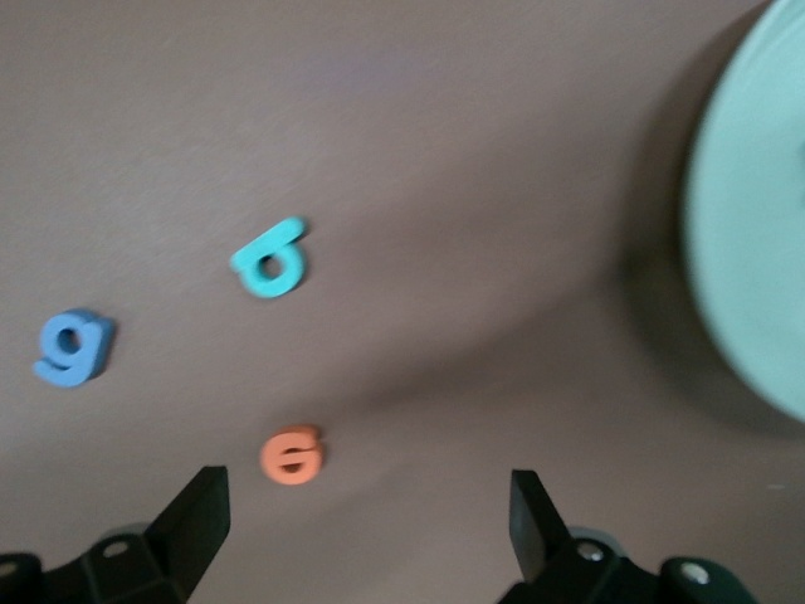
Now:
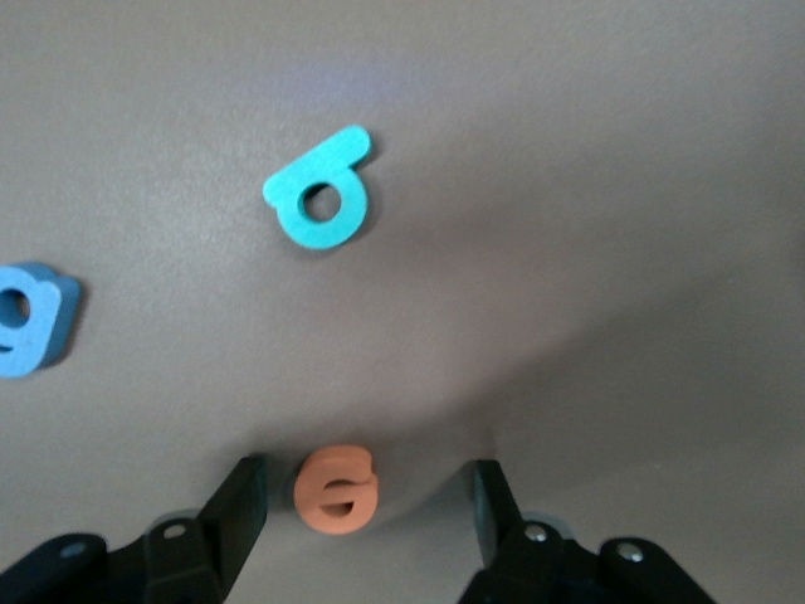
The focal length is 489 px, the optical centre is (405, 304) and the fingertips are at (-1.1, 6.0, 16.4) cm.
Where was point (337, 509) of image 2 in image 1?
[293, 467]
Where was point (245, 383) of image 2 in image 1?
[226, 385]
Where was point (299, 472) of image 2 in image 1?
[265, 444]
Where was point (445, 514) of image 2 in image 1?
[371, 465]
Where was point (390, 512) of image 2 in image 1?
[334, 465]
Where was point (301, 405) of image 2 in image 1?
[265, 399]
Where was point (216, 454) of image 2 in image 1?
[210, 434]
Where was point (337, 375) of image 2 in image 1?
[289, 377]
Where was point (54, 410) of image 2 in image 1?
[97, 407]
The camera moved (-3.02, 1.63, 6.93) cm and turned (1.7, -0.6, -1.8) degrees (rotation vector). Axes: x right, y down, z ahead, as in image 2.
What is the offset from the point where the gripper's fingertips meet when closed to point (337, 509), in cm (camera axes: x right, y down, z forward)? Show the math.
In image 1: (293, 467)
Lens distortion: small
With the camera's turn undone = (293, 467) rotated by (-1.7, 0.6, 1.8) degrees = (292, 479)
Shift in x = 292 − 337 = -45 px
Pixels from centre = 292 − 405 = -113 px
Depth = (focal length × move right − pixels from centre × move ahead) / shift = (489 × (-3.02) − (-113) × 6.93) / (-45) = (-1476.78 − (-783.09)) / (-45) = -693.69 / (-45) = 15.4 cm
Right of the camera = (x − centre x) × depth / focal length = (337 − 405) × 15.4 / 489 = -2.1 cm
Down from the camera = (y − centre y) × depth / focal length = (509 − 304) × 15.4 / 489 = 6.5 cm
From the fingertips = (right, down, depth) − fingertips = (-2.1, 6.5, 15.4) − (-1.1, 6.0, 16.4) = (-1.0, 0.5, -1.0) cm
Would closing now pinch that exact spot? yes
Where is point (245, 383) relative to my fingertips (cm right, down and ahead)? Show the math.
In image 1: (226, 385)
Lens distortion: small, but the shift is too small to rely on once the turn is undone
Depth ≈ 14.7 cm
Right of the camera = (x − centre x) × depth / focal length = (245 − 405) × 14.7 / 489 = -4.8 cm
Down from the camera = (y − centre y) × depth / focal length = (383 − 304) × 14.7 / 489 = 2.4 cm
From the fingertips = (right, down, depth) − fingertips = (-4.8, 2.4, 14.7) − (-1.1, 6.0, 16.4) = (-3.7, -3.6, -1.7) cm
Would closing now pinch that exact spot? no
